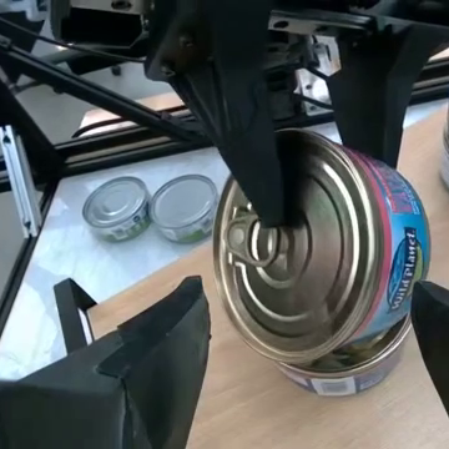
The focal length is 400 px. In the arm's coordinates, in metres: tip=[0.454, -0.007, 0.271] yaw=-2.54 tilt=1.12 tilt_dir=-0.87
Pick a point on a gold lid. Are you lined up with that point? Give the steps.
Gold lid: pixel (303, 275)
Where the gripper would land if it went straight down: (349, 429)
Error right in the picture ≈ -0.007 m
Error up in the picture ≈ 0.027 m
Picture right, in the arm's axes = (cos(yaw), sin(yaw)) = (cos(-2.54), sin(-2.54)) = (-0.824, -0.566)
Picture up, in the arm's axes = (-sin(yaw), cos(yaw)) = (0.566, -0.824)
Move = error right · picture right + error up · picture up = -0.007 · (-0.824, -0.566) + 0.027 · (0.566, -0.824) = (0.021, -0.018) m
Target = tip + move = (0.454, -0.007) + (0.021, -0.018) = (0.475, -0.025) m
Distance to move = √(0.021² + (-0.018)²) = 0.028 m
Lined up (within 0.02 m)? 0.028 ≥ 0.02, so no
